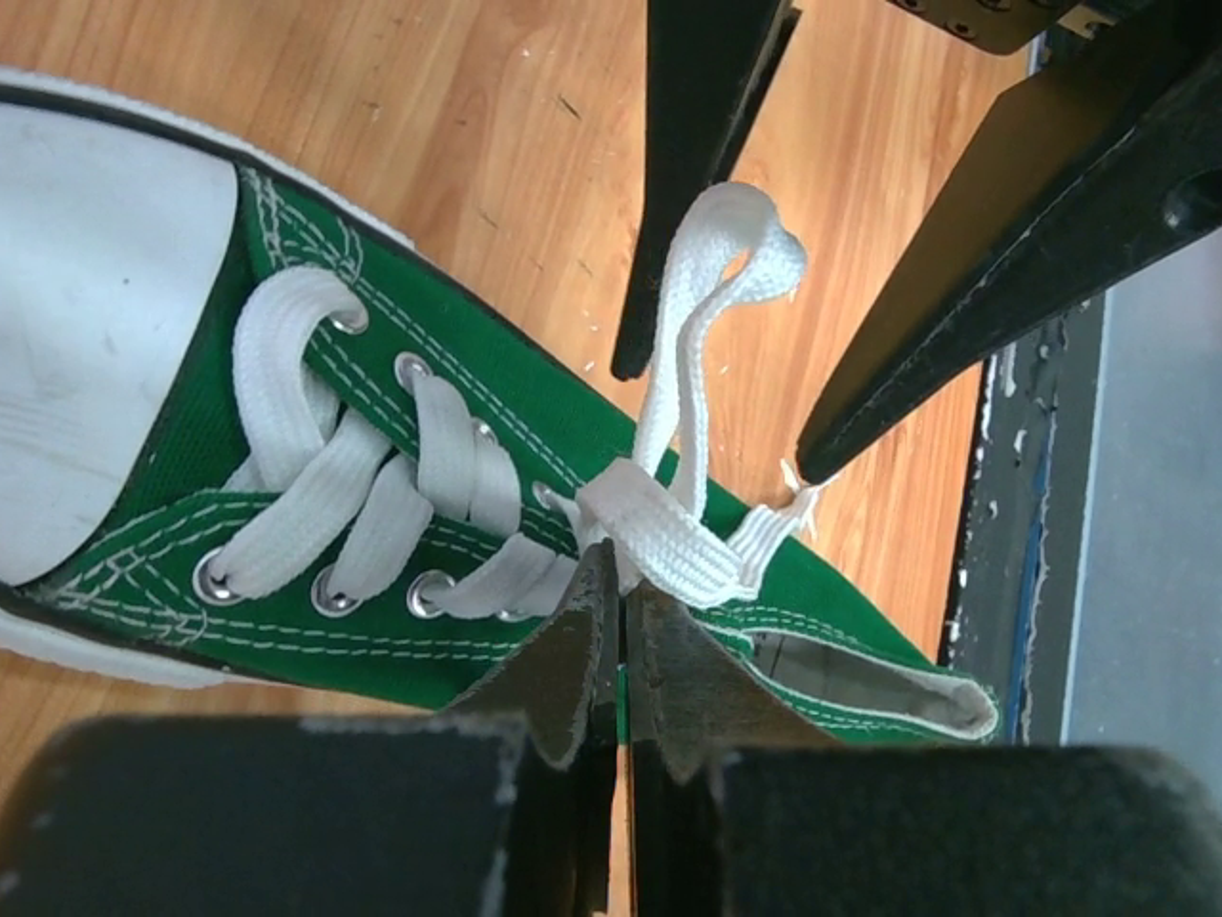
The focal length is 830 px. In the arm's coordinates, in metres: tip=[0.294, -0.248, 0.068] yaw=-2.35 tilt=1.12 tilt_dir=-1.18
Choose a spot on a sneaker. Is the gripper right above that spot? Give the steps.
Sneaker: at (203, 457)
Spot straight below the gripper: (459, 554)
Offset right in the picture: about -0.067 m
Offset up in the picture: about 0.015 m
Picture right, in the arm's axes = (cos(yaw), sin(yaw)) = (cos(-2.35), sin(-2.35)) = (-0.703, -0.711)
Picture up, in the arm's axes = (-sin(yaw), cos(yaw)) = (0.711, -0.703)
Move = offset right * picture right + offset up * picture up = -0.067 * (-0.703, -0.711) + 0.015 * (0.711, -0.703) = (0.058, 0.037) m
New position = tip + move = (0.294, -0.248) + (0.058, 0.037) = (0.352, -0.211) m
Length of the move = sqrt(0.058^2 + 0.037^2) = 0.069 m
Lined up (within 0.02 m)? 0.069 >= 0.02, so no
